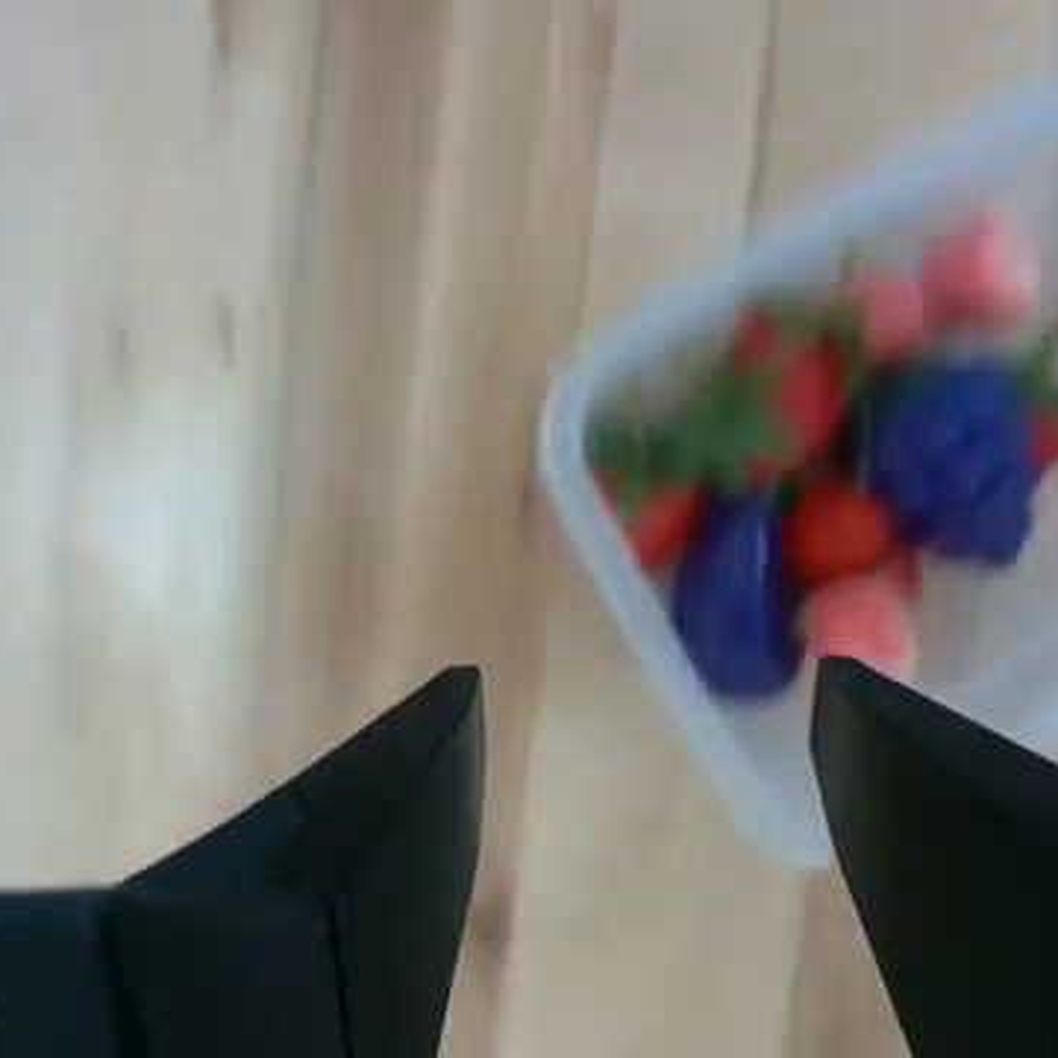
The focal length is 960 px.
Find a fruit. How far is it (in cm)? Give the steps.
Position in the image: (733, 592)
Endpoints: (730, 498), (740, 695)
Size in the image = sqrt((740 - 730)^2 + (695 - 498)^2) = 197 px
Real size ≈ 5.2 cm
Distance from the camera = focal length * real size / size in the image = 960 * 5.2 / 197 = 25.3 cm
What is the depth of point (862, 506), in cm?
23.6
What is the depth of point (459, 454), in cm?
25.8
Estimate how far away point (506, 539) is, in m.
0.262
